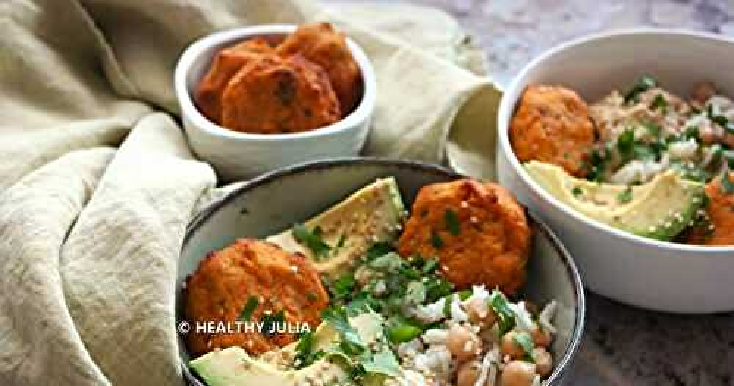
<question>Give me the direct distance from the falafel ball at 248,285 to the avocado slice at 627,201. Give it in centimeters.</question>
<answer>18.7 centimeters.</answer>
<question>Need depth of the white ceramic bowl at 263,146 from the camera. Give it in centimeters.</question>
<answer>79.0 centimeters.</answer>
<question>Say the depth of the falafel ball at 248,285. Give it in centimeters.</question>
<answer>72.1 centimeters.</answer>
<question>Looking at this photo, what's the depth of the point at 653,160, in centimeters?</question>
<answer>79.6 centimeters.</answer>
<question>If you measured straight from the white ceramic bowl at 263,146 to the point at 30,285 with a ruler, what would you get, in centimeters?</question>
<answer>14.8 centimeters.</answer>
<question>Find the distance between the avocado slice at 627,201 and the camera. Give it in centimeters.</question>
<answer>76.5 centimeters.</answer>
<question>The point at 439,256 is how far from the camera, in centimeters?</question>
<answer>74.5 centimeters.</answer>
